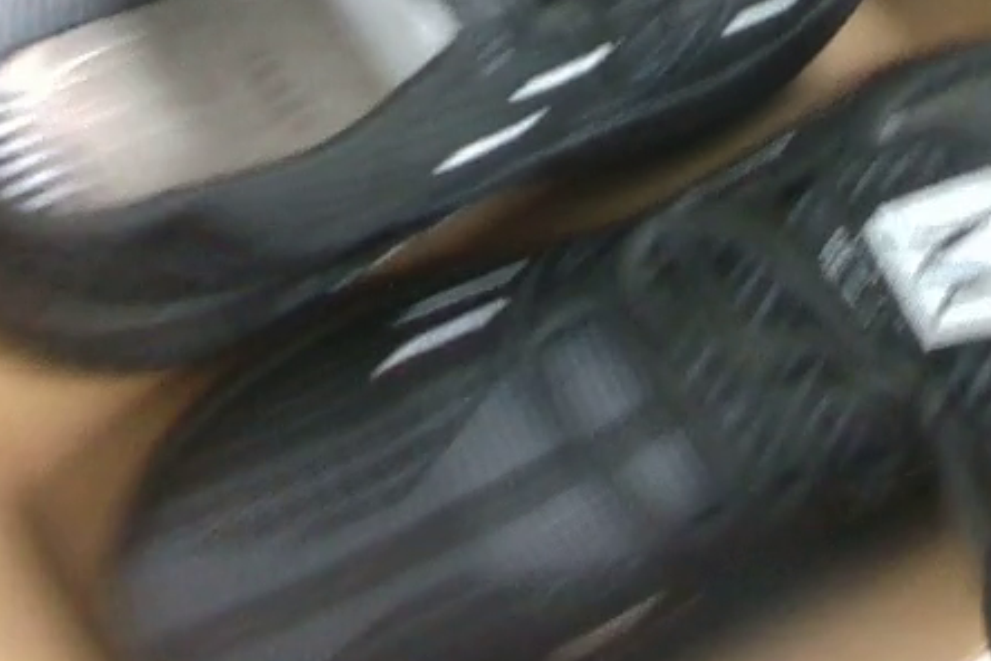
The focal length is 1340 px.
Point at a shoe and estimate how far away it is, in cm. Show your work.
Pixel: (472, 492)
Edge pixels: (674, 204), (821, 536)
Size in pixels = √((821 − 674)² + (536 − 204)²) = 363 px
True size ≈ 6.7 cm
Distance from the camera = focal length × true size ÷ size in pixels = 1340 × 6.7 ÷ 363 = 24.7 cm
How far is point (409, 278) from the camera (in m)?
0.280
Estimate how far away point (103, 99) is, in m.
0.265
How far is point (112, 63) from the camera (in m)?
0.268
